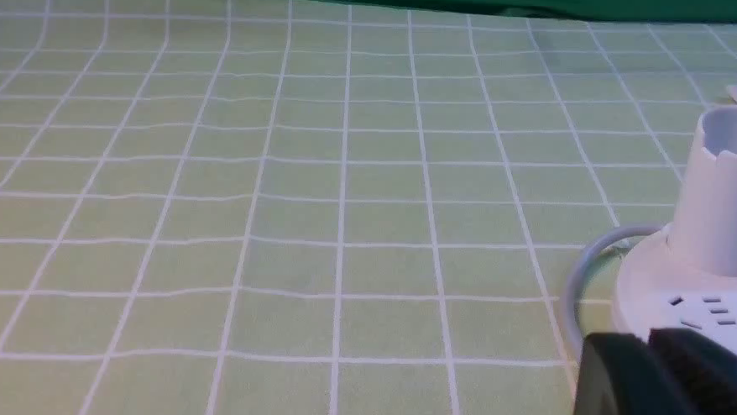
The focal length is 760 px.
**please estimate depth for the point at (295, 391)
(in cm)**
30.6cm.

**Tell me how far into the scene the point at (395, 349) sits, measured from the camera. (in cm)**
32.5cm.

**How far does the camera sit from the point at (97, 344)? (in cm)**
32.7cm.

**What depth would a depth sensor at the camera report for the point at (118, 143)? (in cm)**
46.4cm.

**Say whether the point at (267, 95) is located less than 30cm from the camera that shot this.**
No.

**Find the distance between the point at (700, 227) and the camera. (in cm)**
31.2cm.

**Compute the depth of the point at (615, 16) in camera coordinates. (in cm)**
62.1cm.

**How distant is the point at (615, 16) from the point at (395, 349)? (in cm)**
41.2cm.

